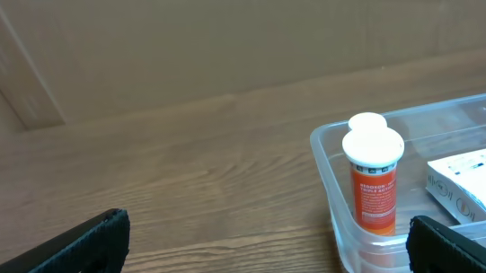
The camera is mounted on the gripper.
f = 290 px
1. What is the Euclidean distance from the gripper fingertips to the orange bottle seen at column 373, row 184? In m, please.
roughly 0.095 m
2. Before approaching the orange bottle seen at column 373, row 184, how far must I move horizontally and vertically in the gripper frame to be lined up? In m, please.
0.061 m right, 0.034 m down
